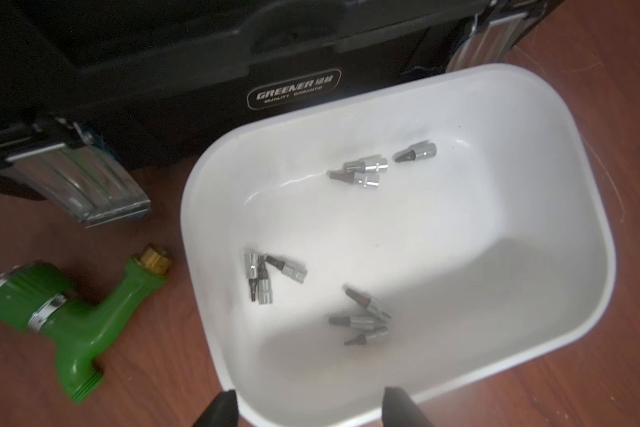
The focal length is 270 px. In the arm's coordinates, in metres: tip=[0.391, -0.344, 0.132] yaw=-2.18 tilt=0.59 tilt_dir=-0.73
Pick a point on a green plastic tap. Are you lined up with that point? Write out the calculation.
Green plastic tap: pixel (32, 300)
Going straight down, the gripper lands at: (301, 333)
Offset right in the image ≈ -0.170 m
Offset up in the image ≈ 0.028 m
Image right, in the arm's axes = (cos(yaw), sin(yaw)) = (cos(-2.18), sin(-2.18)) = (-0.572, -0.820)
Image up, in the arm's axes = (-sin(yaw), cos(yaw)) = (0.820, -0.572)
Move = offset right × image right + offset up × image up = -0.170 × (-0.572, -0.820) + 0.028 × (0.820, -0.572) = (0.120, 0.123) m
Target = tip + move = (0.391, -0.344) + (0.120, 0.123) = (0.511, -0.221) m
Length of the move = √(0.120² + 0.123²) = 0.172 m
Lined up (within 0.02 m)? 0.172 ≥ 0.02, so no
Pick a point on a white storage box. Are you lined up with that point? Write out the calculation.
White storage box: pixel (476, 243)
Going straight down, the gripper lands at: (301, 333)
Offset right in the image ≈ 0.144 m
Offset up in the image ≈ 0.066 m
Image right, in the arm's axes = (cos(yaw), sin(yaw)) = (cos(-2.18), sin(-2.18)) = (-0.572, -0.820)
Image up, in the arm's axes = (-sin(yaw), cos(yaw)) = (0.820, -0.572)
Move = offset right × image right + offset up × image up = 0.144 × (-0.572, -0.820) + 0.066 × (0.820, -0.572) = (-0.028, -0.156) m
Target = tip + move = (0.391, -0.344) + (-0.028, -0.156) = (0.363, -0.500) m
Length of the move = √((-0.028)² + (-0.156)²) = 0.158 m
Lined up (within 0.02 m)? 0.158 ≥ 0.02, so no
